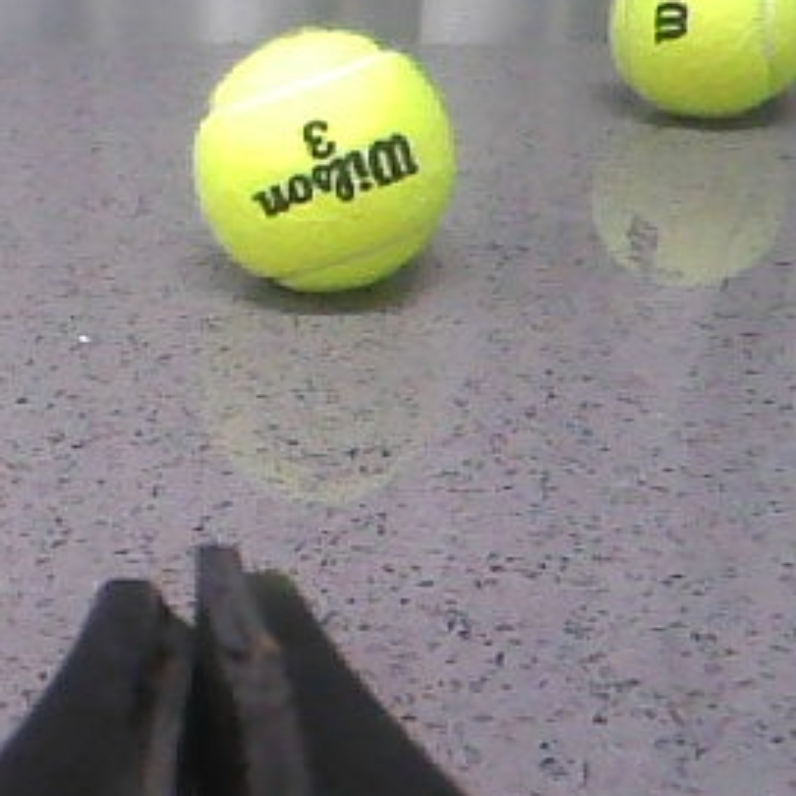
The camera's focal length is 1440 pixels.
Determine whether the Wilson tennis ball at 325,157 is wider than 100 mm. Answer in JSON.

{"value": false}

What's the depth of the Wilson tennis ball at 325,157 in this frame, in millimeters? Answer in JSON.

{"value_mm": 352}

